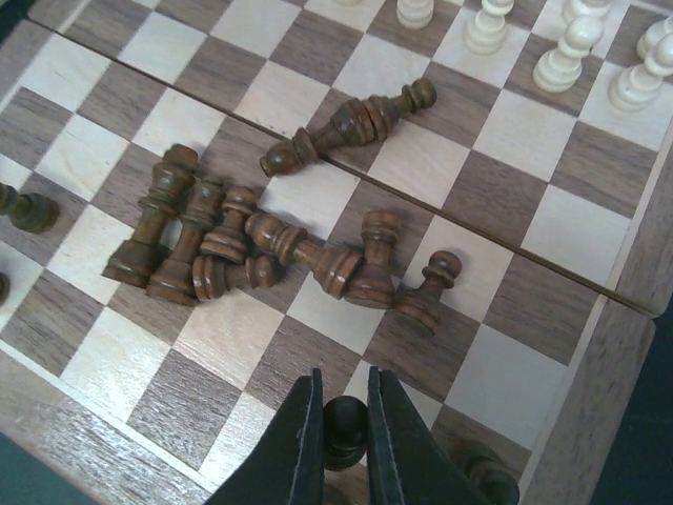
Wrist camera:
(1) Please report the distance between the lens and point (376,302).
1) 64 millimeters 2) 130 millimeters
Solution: 2
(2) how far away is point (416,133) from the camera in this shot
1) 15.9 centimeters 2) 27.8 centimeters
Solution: 1
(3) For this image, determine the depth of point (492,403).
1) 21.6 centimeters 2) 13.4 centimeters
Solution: 2
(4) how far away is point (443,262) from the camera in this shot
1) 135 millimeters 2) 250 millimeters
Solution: 1
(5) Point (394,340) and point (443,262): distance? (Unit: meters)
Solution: 0.031 meters.
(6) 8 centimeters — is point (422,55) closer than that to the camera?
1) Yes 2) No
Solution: 2
